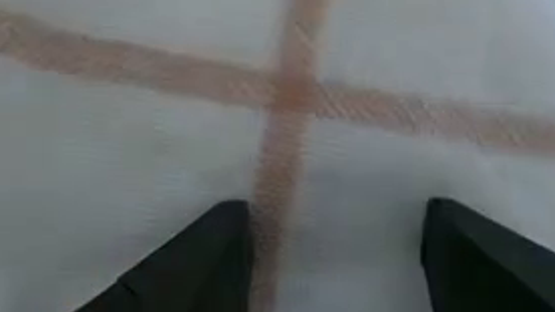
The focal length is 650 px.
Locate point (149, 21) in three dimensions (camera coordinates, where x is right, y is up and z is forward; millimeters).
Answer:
(-23, 24, 114)

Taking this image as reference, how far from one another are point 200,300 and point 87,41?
0.06 meters

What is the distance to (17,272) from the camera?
111 millimetres

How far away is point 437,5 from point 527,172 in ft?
0.11

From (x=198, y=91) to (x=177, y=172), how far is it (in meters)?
0.01

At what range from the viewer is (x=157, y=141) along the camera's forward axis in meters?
0.11

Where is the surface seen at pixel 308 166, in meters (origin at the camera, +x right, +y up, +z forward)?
(0.005, -0.002, 0.115)

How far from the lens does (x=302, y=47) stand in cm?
11.5

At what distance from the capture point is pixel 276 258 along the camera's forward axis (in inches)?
4.51

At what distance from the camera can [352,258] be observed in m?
0.12

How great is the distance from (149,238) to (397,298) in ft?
0.14

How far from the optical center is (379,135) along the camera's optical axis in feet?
0.38

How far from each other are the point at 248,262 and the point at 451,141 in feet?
0.14

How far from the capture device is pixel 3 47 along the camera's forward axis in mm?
112

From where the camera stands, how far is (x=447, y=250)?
0.309ft

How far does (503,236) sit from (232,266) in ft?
0.12

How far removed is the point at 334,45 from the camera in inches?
4.53

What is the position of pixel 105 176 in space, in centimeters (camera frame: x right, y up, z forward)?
(-3.0, -0.3, 11.3)
